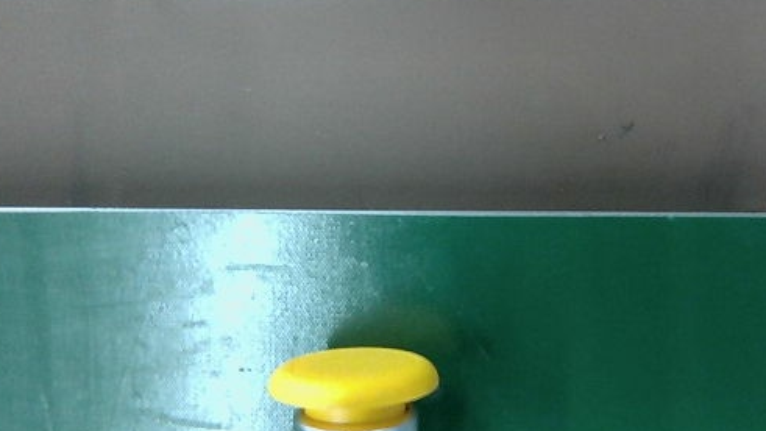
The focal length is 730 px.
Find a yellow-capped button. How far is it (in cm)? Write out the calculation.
Position in the image: (345, 388)
Edges: (269, 388), (434, 388)
Size in pixels = 434 − 269 = 165 px
True size ≈ 4.0 cm
Distance = focal length × true size / size in pixels = 730 × 4.0 / 165 = 17.7 cm
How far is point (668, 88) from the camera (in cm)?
25.1
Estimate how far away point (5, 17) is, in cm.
27.1
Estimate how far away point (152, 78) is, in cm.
26.7
